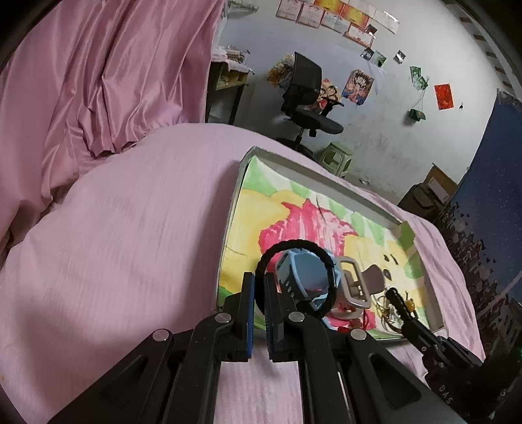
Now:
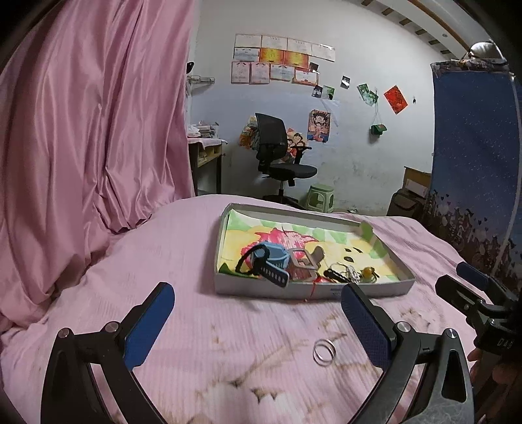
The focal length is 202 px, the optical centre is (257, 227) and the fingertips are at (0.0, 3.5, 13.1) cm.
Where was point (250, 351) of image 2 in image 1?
out of view
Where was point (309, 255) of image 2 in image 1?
[361, 274]
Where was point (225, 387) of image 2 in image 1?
out of view
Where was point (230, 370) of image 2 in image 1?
out of view
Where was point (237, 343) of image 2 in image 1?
out of view
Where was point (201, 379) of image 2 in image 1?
out of view
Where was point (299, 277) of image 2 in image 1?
[339, 309]
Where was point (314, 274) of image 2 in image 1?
[361, 310]
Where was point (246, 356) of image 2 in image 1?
out of view
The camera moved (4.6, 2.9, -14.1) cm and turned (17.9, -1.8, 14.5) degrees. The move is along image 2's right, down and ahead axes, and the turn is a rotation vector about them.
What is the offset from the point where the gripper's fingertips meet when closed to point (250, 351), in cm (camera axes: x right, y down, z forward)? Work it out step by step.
In image 1: out of view, so can't triangulate
Depth by eye ≈ 16.2 cm
Right of the camera ≈ -0.7 cm
Down from the camera ≈ 11.6 cm
From the fingertips = (right, down, depth) - fingertips = (-0.7, 11.6, 16.2) - (0.0, 3.5, 13.1) = (-0.7, 8.1, 3.1) cm
Would closing now pinch that exact spot? no
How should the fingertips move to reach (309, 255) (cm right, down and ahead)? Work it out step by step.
In image 1: (361, 274)
Lens distortion: too large to triangulate
Depth by eye ≈ 29.9 cm
Right of the camera ≈ 7.9 cm
Down from the camera ≈ 4.3 cm
From the fingertips = (right, down, depth) - fingertips = (7.9, 4.3, 29.9) - (0.0, 3.5, 13.1) = (7.9, 0.8, 16.8) cm
Would closing now pinch that exact spot? no
